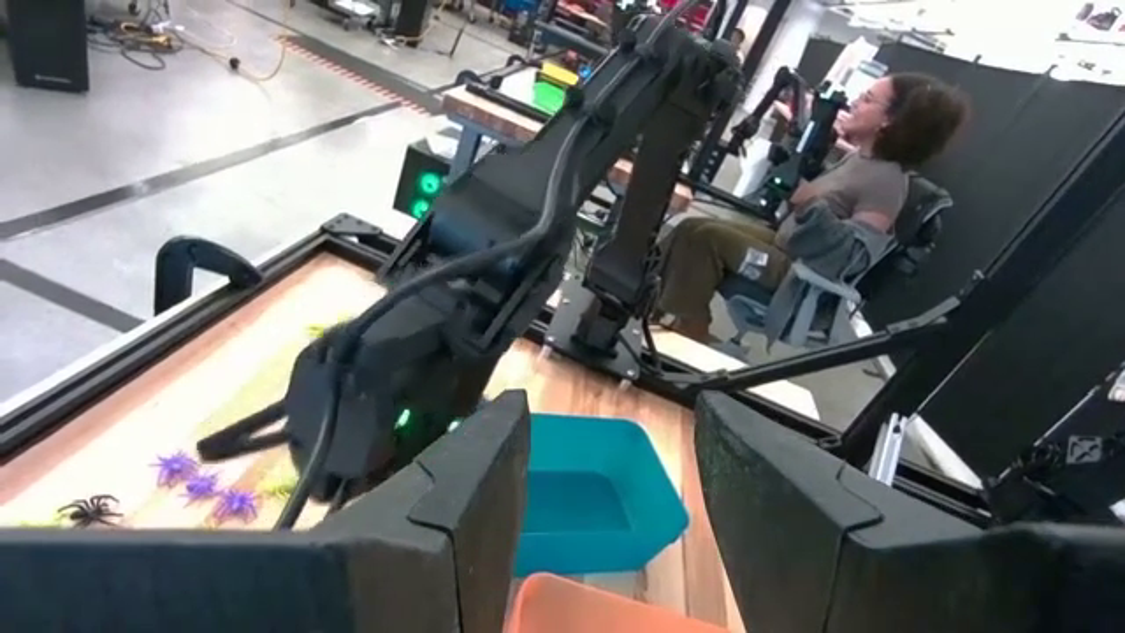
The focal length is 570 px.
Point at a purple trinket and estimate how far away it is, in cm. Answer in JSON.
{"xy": [178, 466], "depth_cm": 42.2}
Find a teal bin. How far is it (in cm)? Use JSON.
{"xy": [607, 512], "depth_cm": 54.2}
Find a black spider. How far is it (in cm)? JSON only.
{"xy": [88, 510], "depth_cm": 37.4}
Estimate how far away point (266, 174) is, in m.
2.712
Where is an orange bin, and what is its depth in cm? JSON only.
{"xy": [559, 605], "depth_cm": 38.3}
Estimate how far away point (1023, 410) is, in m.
2.384
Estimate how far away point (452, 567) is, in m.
0.056
